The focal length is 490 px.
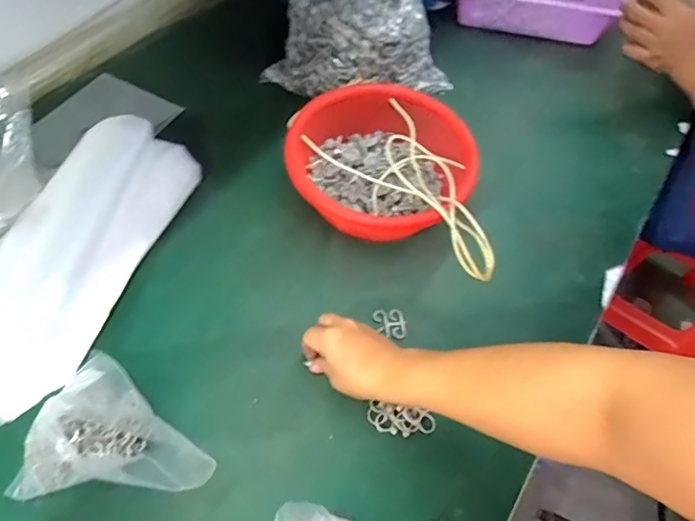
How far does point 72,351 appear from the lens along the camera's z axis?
506 mm

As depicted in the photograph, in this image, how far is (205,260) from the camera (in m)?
0.562

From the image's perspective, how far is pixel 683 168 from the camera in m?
0.816

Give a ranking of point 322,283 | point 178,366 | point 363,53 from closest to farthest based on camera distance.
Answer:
point 178,366
point 322,283
point 363,53

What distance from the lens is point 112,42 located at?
2.547ft

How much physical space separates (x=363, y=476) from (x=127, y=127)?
1.623 feet

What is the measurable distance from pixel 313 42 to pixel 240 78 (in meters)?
0.144

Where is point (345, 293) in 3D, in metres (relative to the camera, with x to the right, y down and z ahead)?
(-0.003, 0.039, 0.569)

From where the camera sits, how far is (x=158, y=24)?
83.1cm

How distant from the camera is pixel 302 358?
1.718ft

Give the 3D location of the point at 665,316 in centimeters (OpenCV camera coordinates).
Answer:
(91.3, 16.2, 140.5)

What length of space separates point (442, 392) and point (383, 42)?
1.559 ft

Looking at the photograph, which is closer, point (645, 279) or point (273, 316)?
point (273, 316)

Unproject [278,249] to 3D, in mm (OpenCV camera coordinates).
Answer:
(-80, -13, 570)

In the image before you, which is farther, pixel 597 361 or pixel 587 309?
pixel 587 309

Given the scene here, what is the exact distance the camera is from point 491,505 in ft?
1.512

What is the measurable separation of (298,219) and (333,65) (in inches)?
9.29

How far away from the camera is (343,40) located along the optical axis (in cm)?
64.8

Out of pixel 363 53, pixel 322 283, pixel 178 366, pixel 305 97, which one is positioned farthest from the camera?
pixel 305 97

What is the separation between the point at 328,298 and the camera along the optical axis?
0.561 m

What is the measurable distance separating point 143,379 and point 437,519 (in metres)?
0.320

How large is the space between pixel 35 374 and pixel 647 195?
30.10 inches

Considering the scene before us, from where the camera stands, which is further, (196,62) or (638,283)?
(638,283)
